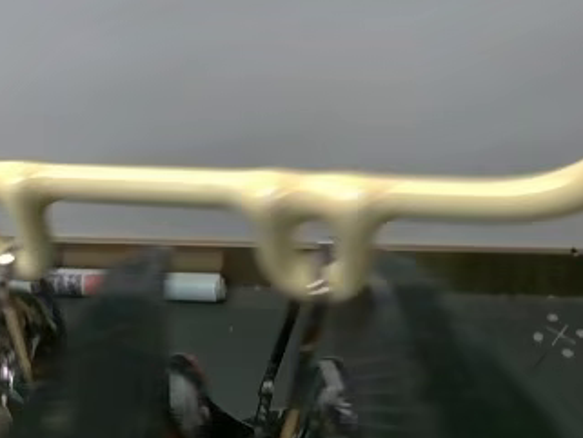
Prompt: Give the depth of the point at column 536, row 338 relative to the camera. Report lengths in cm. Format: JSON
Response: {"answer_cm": 111.6}

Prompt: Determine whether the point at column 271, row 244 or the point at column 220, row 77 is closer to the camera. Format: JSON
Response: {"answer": "point at column 271, row 244"}

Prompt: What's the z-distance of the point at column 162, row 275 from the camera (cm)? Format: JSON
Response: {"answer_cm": 8.8}

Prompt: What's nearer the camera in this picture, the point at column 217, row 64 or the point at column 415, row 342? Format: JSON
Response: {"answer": "point at column 415, row 342"}

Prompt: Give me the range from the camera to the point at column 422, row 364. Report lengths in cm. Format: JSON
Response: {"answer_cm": 7.8}

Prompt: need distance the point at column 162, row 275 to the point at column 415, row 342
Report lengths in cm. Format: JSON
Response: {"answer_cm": 3.1}

